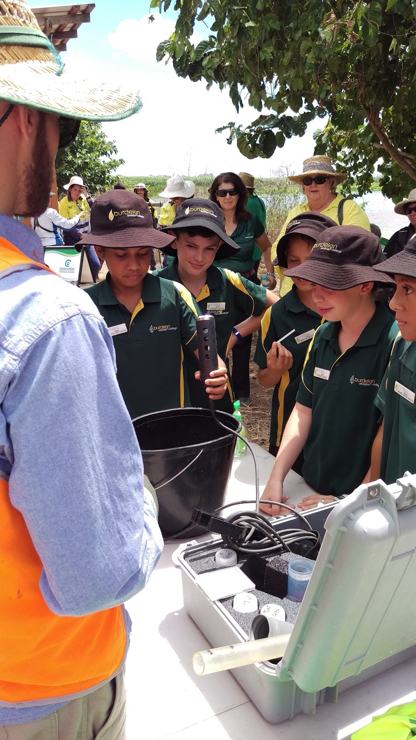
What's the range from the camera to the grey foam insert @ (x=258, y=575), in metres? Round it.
Close to 1.40m.

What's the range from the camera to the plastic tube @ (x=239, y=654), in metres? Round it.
Close to 1.14m.

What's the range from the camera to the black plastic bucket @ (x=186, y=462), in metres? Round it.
Close to 1.51m.

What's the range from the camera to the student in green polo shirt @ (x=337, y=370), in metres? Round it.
Close to 2.00m.

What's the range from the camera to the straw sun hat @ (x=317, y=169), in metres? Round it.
Close to 3.58m.

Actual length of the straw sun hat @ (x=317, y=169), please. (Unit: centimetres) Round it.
30cm.

